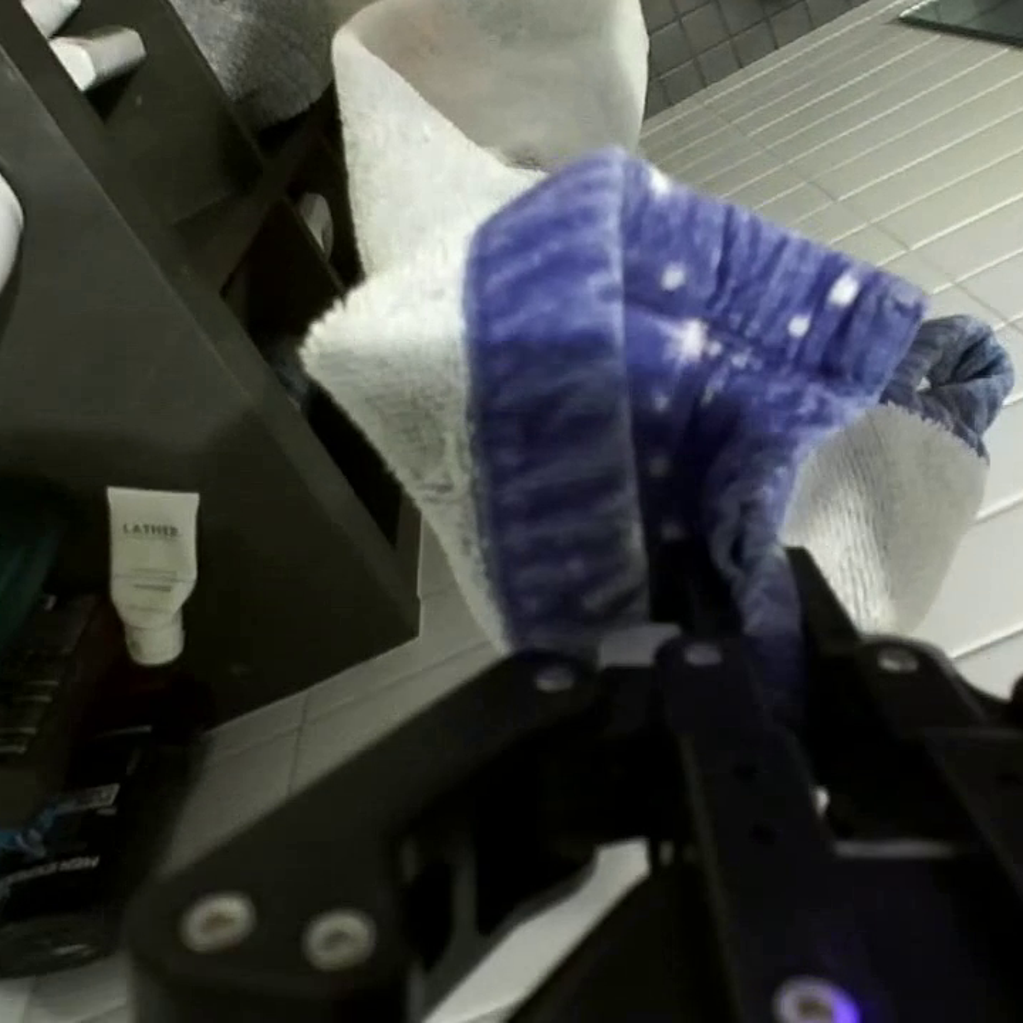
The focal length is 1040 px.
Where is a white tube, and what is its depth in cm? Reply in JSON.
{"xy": [151, 513], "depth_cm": 55.2}
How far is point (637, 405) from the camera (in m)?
0.143
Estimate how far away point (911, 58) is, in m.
1.082
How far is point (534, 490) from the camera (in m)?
0.142
